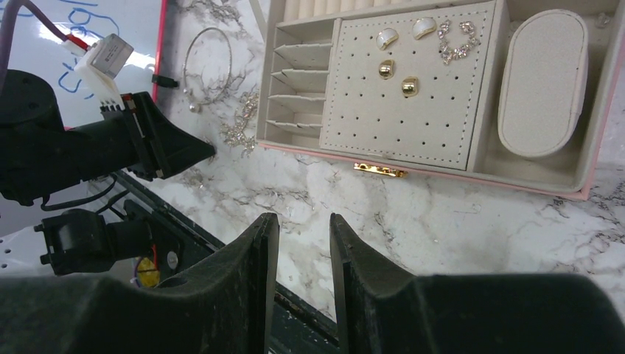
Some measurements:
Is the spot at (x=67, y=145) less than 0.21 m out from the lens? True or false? false
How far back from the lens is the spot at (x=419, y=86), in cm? approximately 20.0 cm
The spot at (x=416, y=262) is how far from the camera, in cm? approximately 28.2 cm
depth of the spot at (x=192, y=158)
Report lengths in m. approximately 0.409 m
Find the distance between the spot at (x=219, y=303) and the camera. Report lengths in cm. approximately 6.0 cm
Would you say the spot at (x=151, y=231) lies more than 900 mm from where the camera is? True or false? false
